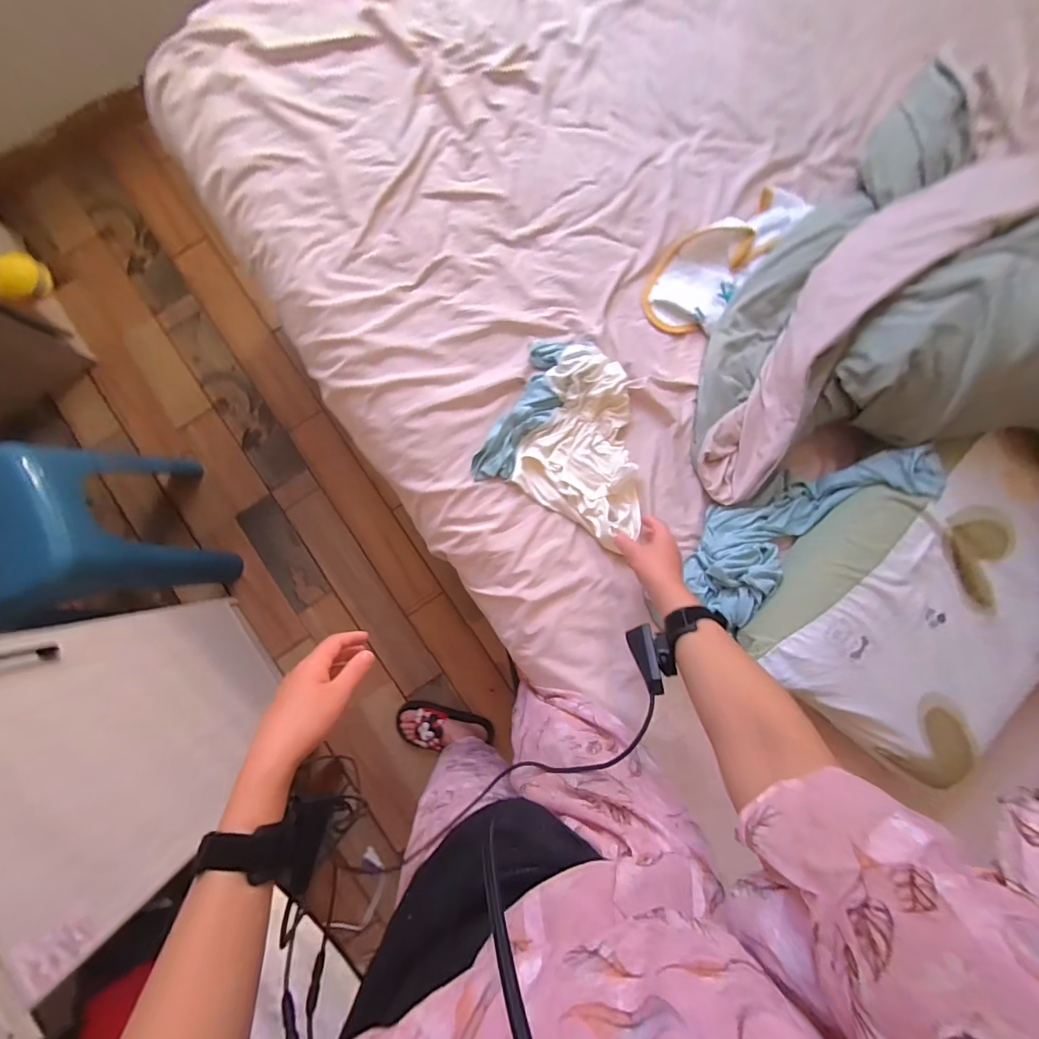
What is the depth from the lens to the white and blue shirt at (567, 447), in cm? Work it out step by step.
Opposite edges: (480, 448), (640, 533)
True size parallel to the image plane ≈ 27.2 cm
Size in pixels = sqrt((640 - 480)^2 + (533 - 448)^2) = 181 px
Focal length ≈ 470 px
Depth = focal length * true size / size in pixels = 470 * 27.2 / 181 = 70.6 cm
